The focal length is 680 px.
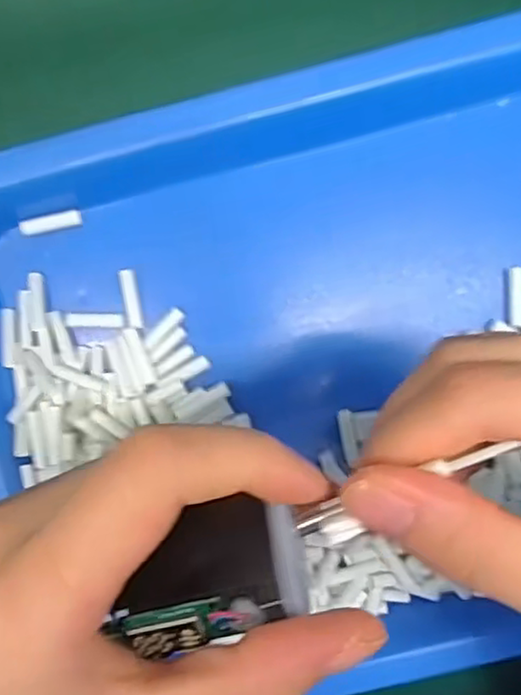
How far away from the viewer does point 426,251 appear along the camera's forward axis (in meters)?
0.276

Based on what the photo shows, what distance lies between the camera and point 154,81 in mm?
283

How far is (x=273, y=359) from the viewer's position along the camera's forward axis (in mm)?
271

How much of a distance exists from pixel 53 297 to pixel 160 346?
1.78 inches

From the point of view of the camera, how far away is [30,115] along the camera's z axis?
276mm

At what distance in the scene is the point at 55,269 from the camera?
0.847 ft

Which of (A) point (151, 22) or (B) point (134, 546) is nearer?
(B) point (134, 546)

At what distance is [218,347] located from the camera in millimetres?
267

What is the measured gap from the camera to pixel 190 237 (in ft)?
0.869

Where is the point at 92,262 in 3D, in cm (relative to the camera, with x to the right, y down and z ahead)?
(-6.5, -3.2, 26.0)

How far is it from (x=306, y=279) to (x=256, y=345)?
32 mm

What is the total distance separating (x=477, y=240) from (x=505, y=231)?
0.011m

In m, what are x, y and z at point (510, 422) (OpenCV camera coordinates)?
(0.051, 0.016, 0.147)

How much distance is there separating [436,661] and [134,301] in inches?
7.08

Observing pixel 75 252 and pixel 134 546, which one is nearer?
pixel 134 546

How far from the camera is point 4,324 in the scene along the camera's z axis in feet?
0.830

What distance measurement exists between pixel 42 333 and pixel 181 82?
0.118m

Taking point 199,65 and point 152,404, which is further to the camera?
point 199,65

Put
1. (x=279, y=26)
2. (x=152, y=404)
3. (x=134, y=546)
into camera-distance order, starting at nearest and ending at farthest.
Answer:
(x=134, y=546) < (x=152, y=404) < (x=279, y=26)

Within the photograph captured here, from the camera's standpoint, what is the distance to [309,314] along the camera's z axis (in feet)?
0.895

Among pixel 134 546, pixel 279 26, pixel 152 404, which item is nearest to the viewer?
pixel 134 546

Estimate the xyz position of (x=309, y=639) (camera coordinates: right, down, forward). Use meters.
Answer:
(0.009, 0.056, 0.128)

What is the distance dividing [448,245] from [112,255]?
0.129 m
